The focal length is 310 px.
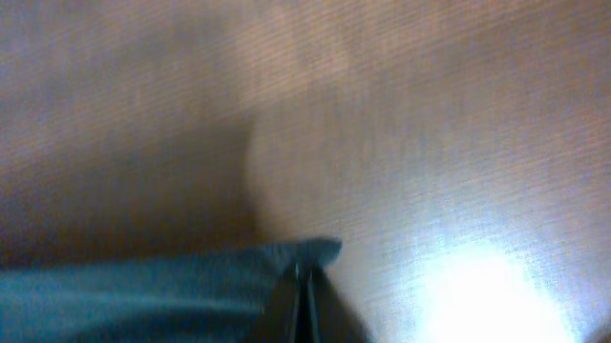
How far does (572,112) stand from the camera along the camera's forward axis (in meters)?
0.135

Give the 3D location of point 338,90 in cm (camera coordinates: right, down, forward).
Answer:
(1.6, -3.6, 14.0)

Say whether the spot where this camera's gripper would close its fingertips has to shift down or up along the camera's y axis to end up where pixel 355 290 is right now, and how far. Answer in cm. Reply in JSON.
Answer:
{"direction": "down", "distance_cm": 2.3}

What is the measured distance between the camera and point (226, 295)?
0.498 feet

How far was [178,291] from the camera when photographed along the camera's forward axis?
0.153 metres

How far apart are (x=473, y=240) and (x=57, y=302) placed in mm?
209

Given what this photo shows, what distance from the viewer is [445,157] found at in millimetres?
140

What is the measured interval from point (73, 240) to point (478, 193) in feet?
0.649

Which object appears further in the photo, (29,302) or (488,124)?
(29,302)

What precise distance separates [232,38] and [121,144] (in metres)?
0.073

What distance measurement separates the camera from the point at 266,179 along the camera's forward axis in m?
0.146

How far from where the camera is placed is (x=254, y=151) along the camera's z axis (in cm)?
14.5

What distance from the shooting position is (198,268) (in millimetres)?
152

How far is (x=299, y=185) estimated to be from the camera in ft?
0.477

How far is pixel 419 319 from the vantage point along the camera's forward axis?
0.485ft

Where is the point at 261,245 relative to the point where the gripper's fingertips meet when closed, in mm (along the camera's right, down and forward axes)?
(-20, 1, 54)

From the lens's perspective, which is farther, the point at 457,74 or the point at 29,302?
the point at 29,302

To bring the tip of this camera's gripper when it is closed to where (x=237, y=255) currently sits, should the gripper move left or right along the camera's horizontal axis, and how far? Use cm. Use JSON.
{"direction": "left", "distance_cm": 3.2}

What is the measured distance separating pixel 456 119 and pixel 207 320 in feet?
0.502

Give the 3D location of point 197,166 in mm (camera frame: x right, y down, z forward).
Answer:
(-50, -2, 147)

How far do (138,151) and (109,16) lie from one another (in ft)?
0.211

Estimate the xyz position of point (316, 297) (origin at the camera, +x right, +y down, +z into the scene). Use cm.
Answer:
(0.3, 3.0, 7.2)

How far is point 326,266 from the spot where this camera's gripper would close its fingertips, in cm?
5.6

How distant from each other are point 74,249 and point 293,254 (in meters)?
0.111
